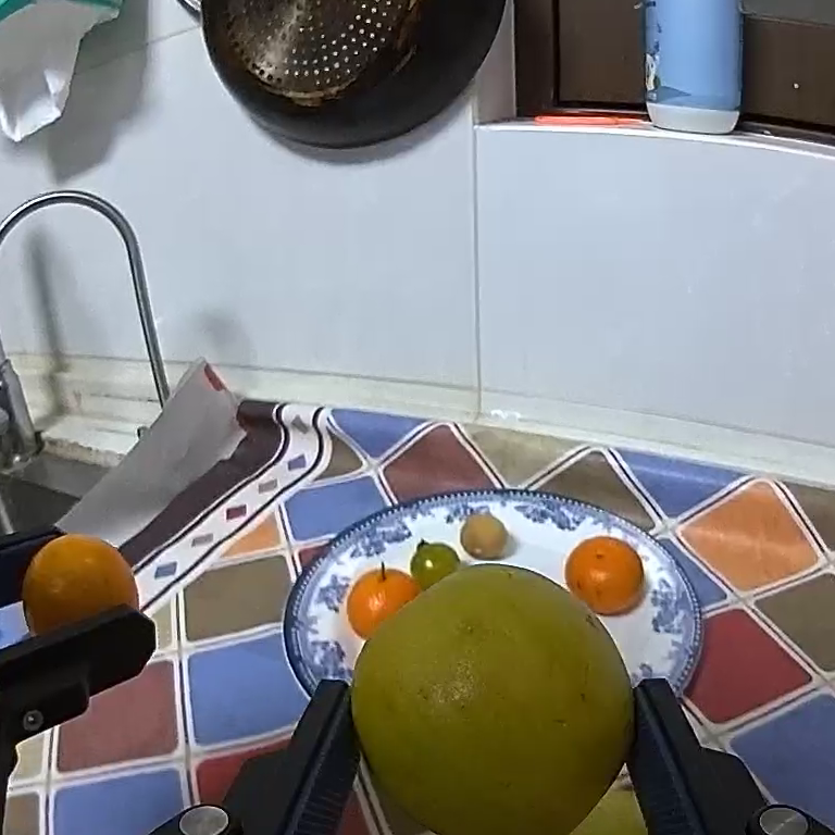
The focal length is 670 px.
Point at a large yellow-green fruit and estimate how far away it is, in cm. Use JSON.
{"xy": [491, 699], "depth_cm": 9.8}
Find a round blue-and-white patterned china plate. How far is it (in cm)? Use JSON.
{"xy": [655, 636], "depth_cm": 33.4}
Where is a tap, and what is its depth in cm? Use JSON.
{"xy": [2, 420], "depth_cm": 54.5}
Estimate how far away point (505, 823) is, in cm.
10.0
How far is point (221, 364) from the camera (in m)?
0.547
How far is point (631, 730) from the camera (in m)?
0.108
